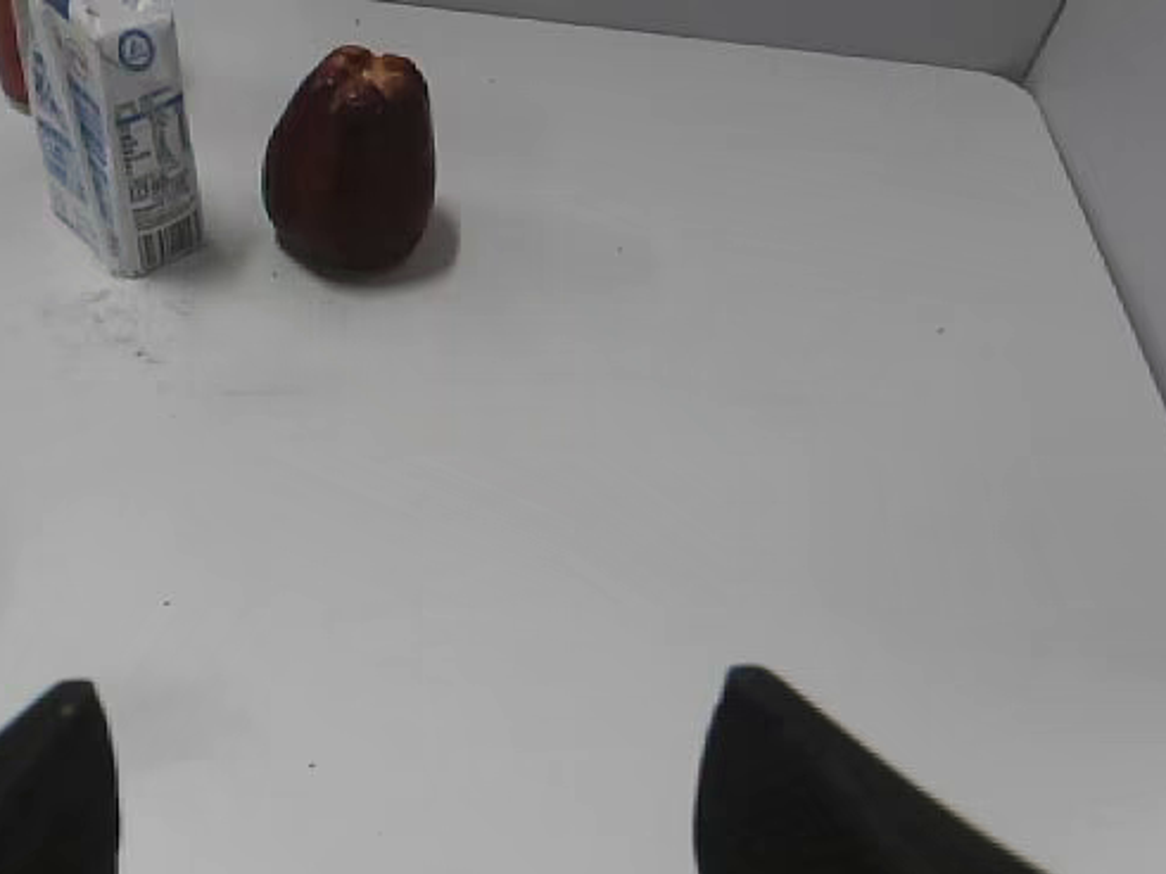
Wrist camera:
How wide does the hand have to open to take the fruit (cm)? 7.1
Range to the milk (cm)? 45.0
